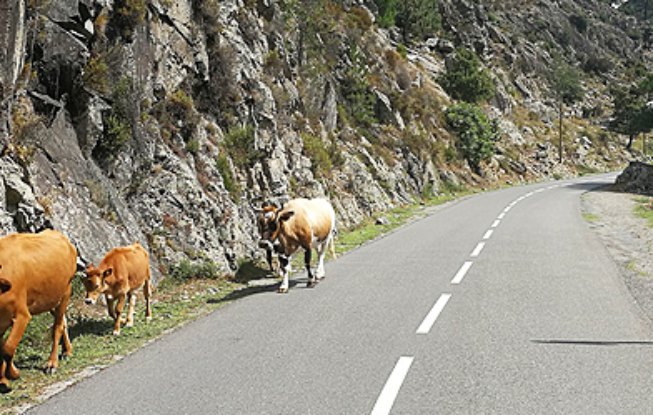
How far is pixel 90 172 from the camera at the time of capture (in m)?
12.4

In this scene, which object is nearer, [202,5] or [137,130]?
[137,130]

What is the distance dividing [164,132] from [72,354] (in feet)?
27.1

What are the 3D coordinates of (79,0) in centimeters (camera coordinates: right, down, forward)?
(-519, -437, 1365)

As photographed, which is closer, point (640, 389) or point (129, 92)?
point (640, 389)

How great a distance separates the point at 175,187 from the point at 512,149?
2098 inches

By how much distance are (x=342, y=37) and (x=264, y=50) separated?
1876 cm

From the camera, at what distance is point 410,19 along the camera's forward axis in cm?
7065

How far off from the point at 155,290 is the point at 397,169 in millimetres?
26002

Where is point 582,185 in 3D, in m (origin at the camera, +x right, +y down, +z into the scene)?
(18.54, -1.61, 46.41)

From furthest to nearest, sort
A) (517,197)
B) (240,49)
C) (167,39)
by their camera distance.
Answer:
(517,197)
(240,49)
(167,39)

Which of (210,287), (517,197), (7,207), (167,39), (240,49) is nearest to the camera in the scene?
(7,207)

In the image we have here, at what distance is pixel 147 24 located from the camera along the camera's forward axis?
16.1 meters

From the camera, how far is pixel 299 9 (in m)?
32.6

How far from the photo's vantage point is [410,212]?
3004 cm

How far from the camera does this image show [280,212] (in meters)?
12.8

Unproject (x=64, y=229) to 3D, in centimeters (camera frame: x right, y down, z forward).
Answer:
(-404, 30, 1039)

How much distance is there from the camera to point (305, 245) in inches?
501

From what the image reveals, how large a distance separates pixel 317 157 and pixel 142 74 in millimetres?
11273

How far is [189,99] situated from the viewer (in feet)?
55.1

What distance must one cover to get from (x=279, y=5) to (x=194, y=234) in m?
17.3

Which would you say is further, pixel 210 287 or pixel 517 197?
pixel 517 197

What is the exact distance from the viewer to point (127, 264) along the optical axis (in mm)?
9529
